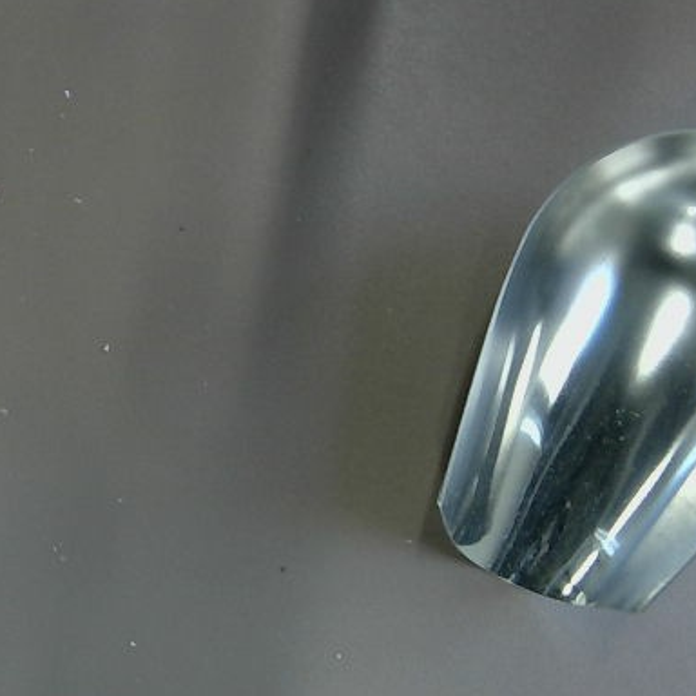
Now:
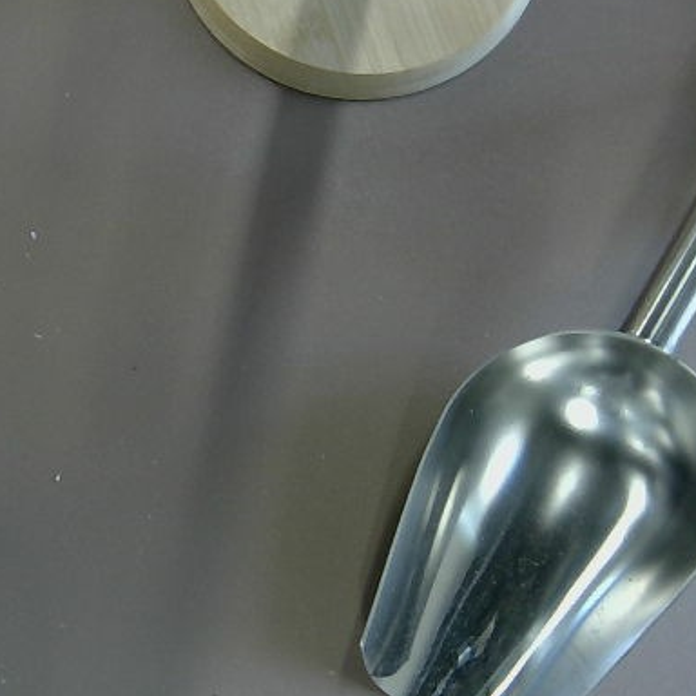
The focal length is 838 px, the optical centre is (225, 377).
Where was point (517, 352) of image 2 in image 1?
[605, 167]
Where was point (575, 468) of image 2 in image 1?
[679, 303]
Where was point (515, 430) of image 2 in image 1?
[606, 264]
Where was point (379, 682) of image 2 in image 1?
[462, 548]
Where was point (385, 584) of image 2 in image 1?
[463, 439]
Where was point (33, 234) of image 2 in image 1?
[67, 93]
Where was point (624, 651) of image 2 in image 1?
out of view
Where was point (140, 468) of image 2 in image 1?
[193, 335]
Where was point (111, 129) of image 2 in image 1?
out of view
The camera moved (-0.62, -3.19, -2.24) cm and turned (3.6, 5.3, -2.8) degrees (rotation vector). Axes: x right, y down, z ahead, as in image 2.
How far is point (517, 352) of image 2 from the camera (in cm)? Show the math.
Same point in image 1: (605, 167)
Lens distortion: small
Corrected for the turn = (605, 167) rotated by (-3.6, -5.3, 2.8) degrees = (519, 245)
Parallax in y = 245 - 352 = -107 px
Pixels from centre = 245 - 377 = -132 px
Depth = (focal length * move down - pixels from centre * move ahead) / parallax = (838 * (-3.19) - (-132) * (-2.24)) / (-107) = (-2673.22 - 295.68) / (-107) = -2968.9 / (-107) = 27.7 cm
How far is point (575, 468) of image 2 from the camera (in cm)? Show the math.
Same point in image 1: (679, 303)
Lens distortion: small
Corrected for the turn = (679, 303) rotated by (-3.6, -5.3, 2.8) degrees = (584, 377)
Parallax in y = 377 - 468 = -91 px
Pixels from centre = 377 - 377 = 0 px
Depth = (focal length * move down - pixels from centre * move ahead) / parallax = (838 * (-3.19) - 0 * (-2.24)) / (-91) = (-2673.22 - 0) / (-91) = -2673.22 / (-91) = 29.4 cm
